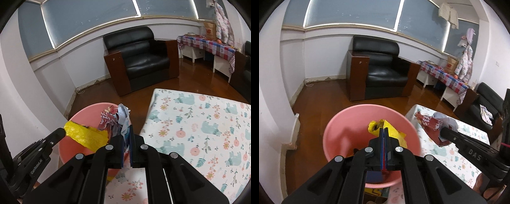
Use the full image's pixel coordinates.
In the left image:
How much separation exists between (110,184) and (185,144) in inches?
7.24

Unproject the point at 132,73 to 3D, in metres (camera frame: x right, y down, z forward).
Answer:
(0.071, -0.324, 1.028)

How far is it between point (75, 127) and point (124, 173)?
5.31 inches

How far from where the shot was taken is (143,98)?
1096mm

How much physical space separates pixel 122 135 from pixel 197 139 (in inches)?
7.34

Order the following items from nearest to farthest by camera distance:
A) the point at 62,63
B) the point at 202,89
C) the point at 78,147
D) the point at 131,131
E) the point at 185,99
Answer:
the point at 131,131, the point at 185,99, the point at 78,147, the point at 202,89, the point at 62,63

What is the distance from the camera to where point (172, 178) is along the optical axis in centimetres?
4.7

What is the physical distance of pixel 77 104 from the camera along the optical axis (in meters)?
1.414

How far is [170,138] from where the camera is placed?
0.197 metres

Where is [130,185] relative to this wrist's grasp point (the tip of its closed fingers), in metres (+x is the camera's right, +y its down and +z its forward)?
(0.008, 0.124, 0.010)

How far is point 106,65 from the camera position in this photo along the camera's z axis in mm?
1652

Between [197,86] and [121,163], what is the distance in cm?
131.4

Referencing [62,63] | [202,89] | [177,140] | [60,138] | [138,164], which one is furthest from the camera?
[62,63]

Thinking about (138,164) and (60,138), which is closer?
(138,164)

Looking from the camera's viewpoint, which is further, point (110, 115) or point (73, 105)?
point (73, 105)

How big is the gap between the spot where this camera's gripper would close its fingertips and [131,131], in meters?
0.026

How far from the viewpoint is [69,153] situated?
0.225 m

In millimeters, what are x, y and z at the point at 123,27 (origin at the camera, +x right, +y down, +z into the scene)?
(-33, -1245, 1235)

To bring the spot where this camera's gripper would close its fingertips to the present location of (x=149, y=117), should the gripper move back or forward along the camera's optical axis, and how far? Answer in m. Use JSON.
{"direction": "forward", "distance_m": 0.120}

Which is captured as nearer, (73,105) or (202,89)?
(202,89)

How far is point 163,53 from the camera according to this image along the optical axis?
1.040 m

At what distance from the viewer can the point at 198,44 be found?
1.086 metres

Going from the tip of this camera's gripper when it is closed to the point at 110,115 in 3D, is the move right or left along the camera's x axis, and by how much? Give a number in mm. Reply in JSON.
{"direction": "left", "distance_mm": 22}

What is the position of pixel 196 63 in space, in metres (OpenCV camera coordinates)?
(1.426, -0.806, 1.425)

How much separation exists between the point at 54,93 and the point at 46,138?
1321 mm

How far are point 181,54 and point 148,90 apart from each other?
1.455 meters

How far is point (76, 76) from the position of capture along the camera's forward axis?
1.640 meters
